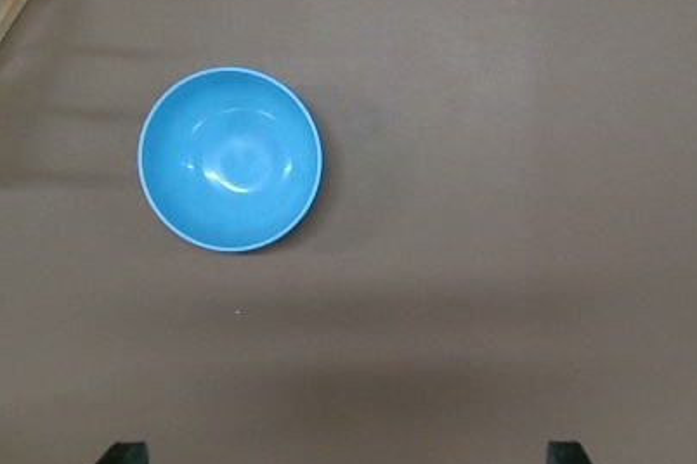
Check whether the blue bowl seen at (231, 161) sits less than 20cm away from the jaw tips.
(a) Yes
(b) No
(b)
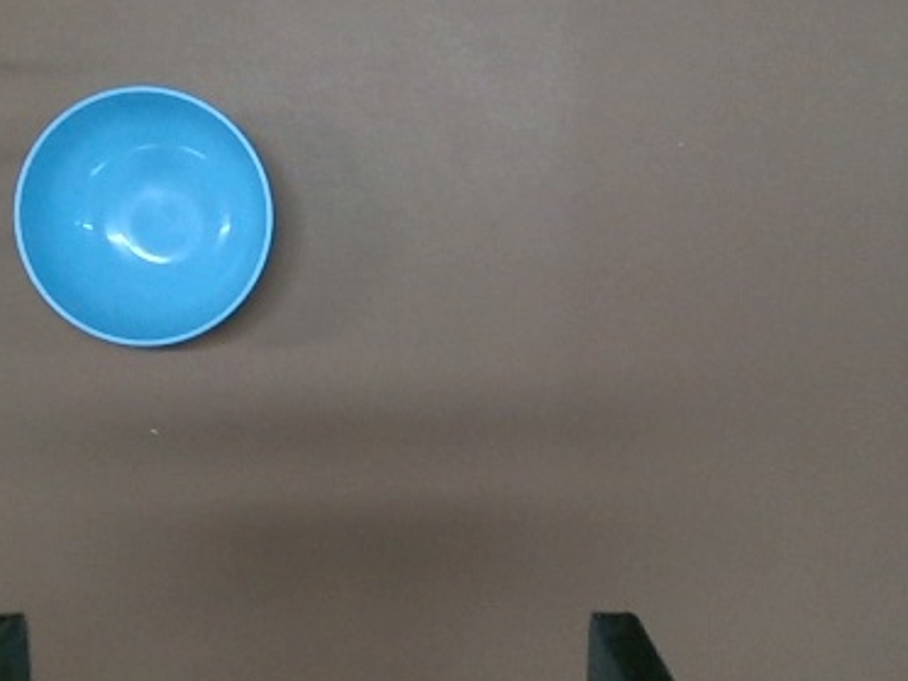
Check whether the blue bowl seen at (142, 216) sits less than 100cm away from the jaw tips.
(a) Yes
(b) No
(a)
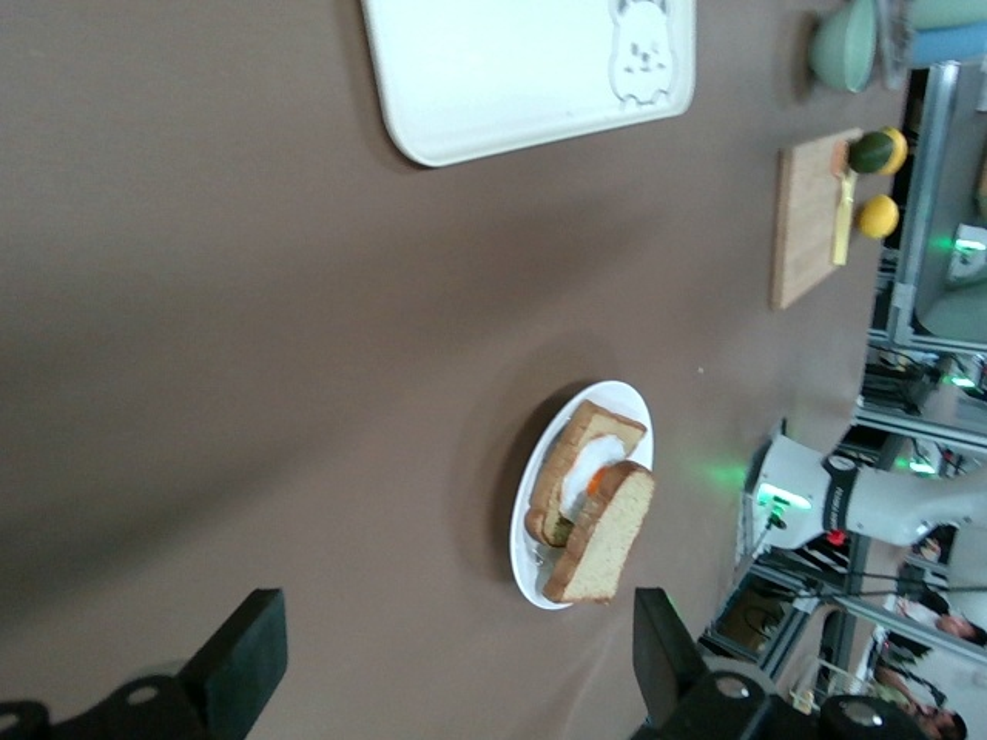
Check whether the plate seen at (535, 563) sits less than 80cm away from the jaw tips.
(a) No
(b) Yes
(b)
